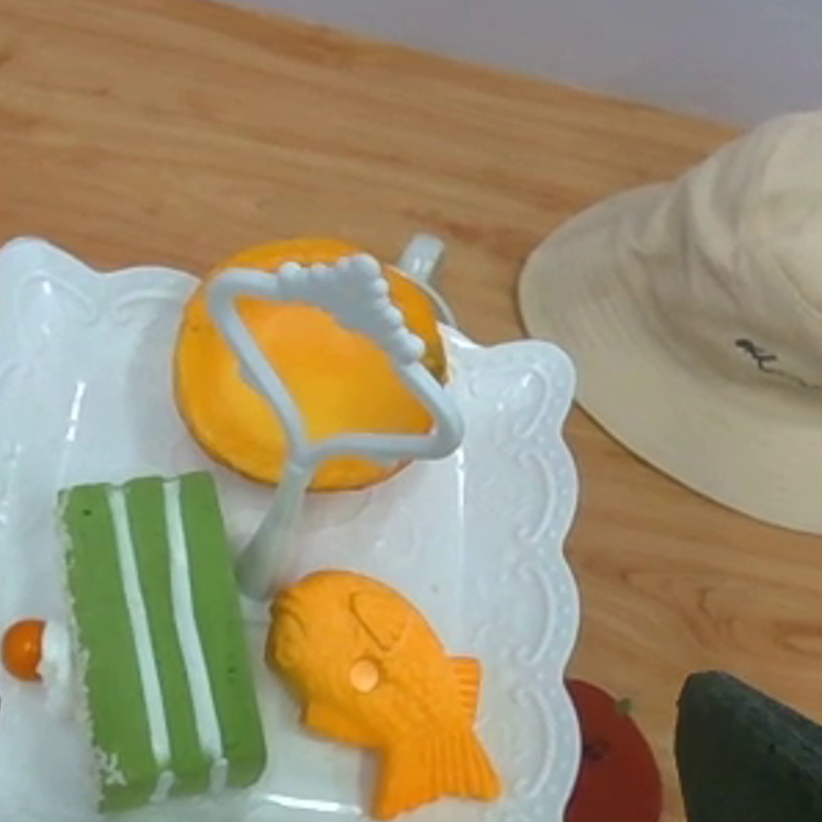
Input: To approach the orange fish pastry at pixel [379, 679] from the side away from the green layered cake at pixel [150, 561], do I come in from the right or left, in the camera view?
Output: right
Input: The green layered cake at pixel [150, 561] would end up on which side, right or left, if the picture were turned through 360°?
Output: left
